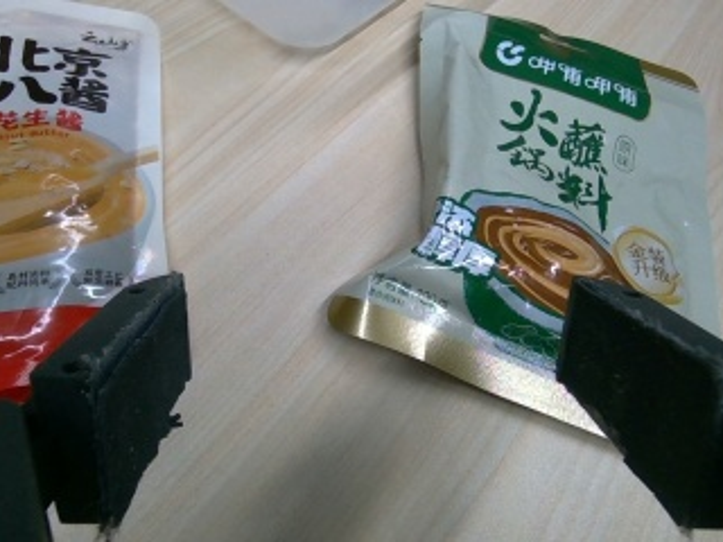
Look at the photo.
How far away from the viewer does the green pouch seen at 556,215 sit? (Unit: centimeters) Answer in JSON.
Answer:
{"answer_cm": 17}
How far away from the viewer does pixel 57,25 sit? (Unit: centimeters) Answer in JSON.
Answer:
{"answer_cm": 18}
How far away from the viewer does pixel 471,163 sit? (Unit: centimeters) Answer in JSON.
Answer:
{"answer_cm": 16}
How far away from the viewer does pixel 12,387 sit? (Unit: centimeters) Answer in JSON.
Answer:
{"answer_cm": 12}
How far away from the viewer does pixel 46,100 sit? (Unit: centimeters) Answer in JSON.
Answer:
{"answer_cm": 16}
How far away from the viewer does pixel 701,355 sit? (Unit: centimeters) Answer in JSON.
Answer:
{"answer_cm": 7}
